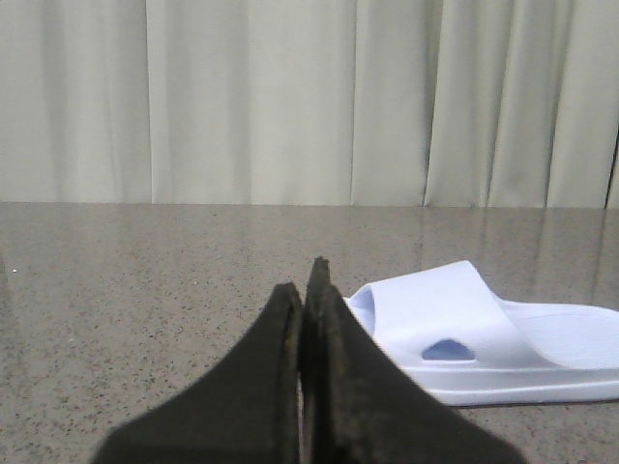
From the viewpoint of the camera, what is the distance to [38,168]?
29.33 inches

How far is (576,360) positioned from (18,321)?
0.402m

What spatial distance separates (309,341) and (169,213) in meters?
0.638

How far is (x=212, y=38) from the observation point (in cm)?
70.0

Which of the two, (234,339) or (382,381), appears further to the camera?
(234,339)

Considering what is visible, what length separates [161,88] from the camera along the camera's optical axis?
71.7 centimetres

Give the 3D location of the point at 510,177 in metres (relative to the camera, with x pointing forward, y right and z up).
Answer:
(0.764, 0.320, 0.053)

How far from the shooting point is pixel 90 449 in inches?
9.66

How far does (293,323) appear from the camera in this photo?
0.347 feet

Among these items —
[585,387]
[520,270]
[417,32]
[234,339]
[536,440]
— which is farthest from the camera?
[417,32]

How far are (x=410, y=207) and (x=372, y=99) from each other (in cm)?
18.3

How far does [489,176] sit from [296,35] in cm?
37.3

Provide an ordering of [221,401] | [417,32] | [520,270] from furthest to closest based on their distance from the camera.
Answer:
[417,32], [520,270], [221,401]

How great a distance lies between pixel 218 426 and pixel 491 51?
29.76 inches

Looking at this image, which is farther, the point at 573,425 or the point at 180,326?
the point at 180,326

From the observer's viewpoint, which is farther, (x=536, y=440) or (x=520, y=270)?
(x=520, y=270)

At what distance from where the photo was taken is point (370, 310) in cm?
34.9

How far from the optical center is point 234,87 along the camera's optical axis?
72.0 centimetres

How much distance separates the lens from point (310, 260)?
524 millimetres

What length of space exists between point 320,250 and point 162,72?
377mm

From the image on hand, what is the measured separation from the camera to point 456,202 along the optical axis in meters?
0.769

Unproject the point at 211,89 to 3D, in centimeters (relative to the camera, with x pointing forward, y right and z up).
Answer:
(72.0, -15.0, 18.3)

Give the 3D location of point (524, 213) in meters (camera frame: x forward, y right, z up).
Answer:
(0.740, 0.332, -0.004)
